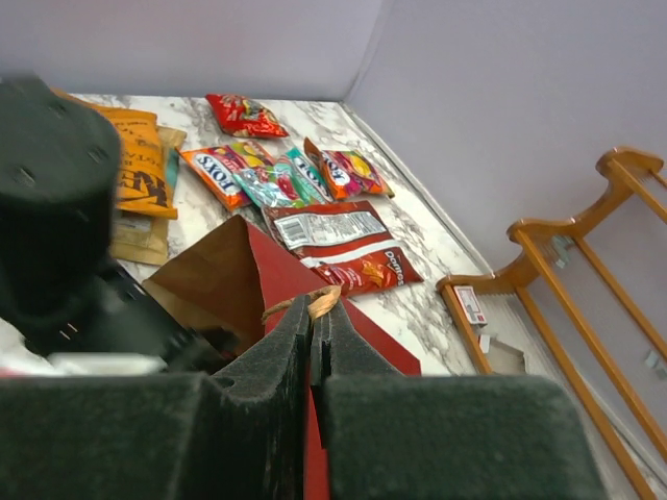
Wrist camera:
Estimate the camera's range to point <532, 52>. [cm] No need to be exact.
65 centimeters.
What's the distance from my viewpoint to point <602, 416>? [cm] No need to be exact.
59 centimeters.
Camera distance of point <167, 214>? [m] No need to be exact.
0.49 meters.
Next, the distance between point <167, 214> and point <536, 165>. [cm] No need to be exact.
57 centimeters.
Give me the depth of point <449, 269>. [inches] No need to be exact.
28 inches.
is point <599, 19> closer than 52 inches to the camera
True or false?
True.
